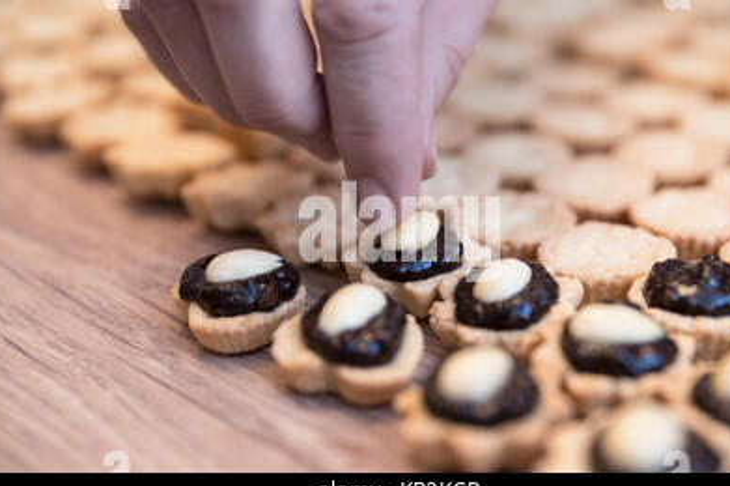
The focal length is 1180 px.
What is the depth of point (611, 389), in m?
0.290
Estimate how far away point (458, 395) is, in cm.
28.3
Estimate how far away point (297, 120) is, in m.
0.313
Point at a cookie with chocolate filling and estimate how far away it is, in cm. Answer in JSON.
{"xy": [633, 443], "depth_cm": 26.9}
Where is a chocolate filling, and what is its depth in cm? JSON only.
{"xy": [691, 449], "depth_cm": 27.7}
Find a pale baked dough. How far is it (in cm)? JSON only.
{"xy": [344, 374], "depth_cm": 30.5}
